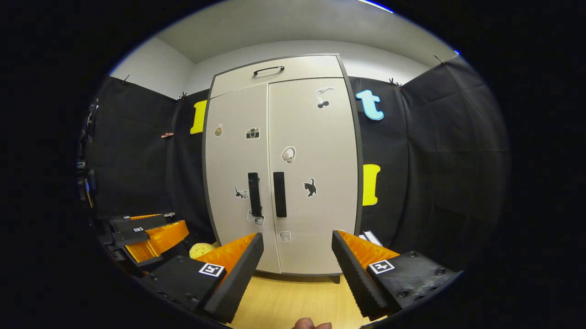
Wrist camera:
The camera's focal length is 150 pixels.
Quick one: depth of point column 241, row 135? 44.1 cm
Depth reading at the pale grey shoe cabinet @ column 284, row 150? 41.9 cm
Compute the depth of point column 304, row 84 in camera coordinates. 40.3 cm
